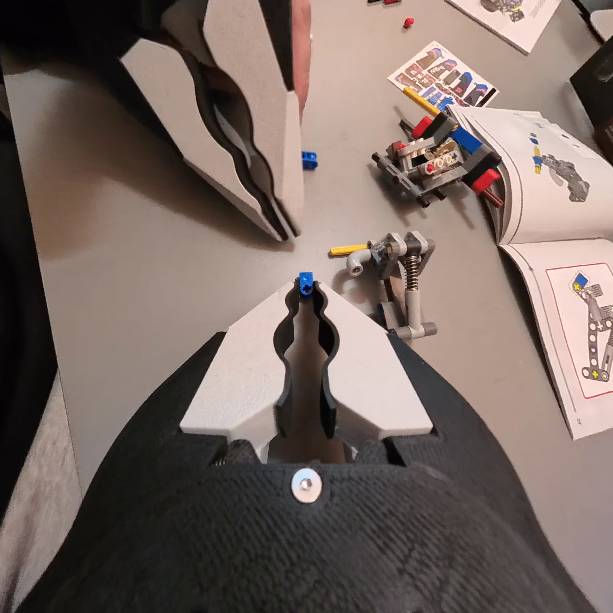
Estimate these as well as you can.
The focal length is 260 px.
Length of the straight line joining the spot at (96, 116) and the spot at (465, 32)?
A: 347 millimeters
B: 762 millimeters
A

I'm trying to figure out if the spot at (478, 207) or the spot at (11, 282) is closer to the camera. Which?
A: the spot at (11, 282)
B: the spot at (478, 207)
A

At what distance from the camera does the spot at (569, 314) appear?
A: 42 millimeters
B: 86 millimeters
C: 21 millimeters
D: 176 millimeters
D

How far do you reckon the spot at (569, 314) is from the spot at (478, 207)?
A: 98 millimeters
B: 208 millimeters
A

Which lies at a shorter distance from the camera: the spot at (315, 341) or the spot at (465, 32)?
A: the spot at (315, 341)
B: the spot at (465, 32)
A

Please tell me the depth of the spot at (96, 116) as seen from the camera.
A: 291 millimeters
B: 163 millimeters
B

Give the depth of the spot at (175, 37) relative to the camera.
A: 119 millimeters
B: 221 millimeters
A

